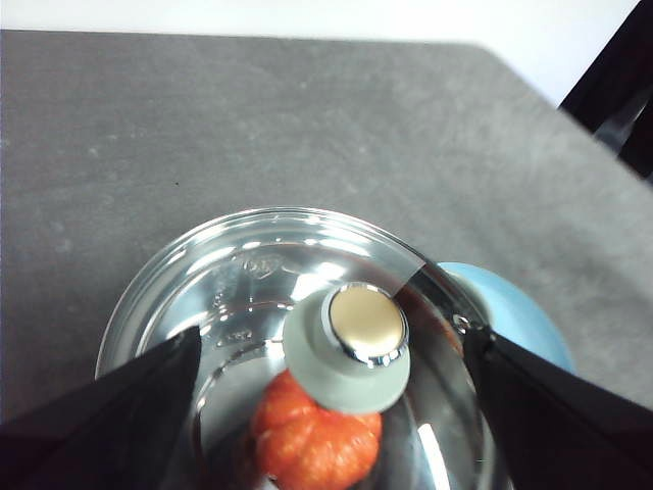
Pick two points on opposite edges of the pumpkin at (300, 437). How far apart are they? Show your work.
Actual span ≈ 7.0 cm
Opposite edges: (254, 415), (368, 470)
Apparent span = √((368 - 254)² + (470 - 415)²) = 127 px
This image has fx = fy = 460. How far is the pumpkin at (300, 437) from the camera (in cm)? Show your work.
Depth = focal length × actual span / apparent span = 460 × 7.0 / 127 = 25.4 cm
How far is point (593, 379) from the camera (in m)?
0.510
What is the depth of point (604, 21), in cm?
116.4
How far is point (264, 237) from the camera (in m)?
0.316
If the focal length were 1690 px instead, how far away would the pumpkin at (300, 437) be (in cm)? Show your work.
Depth = focal length × actual span / apparent span = 1690 × 7.0 / 127 = 93.1 cm
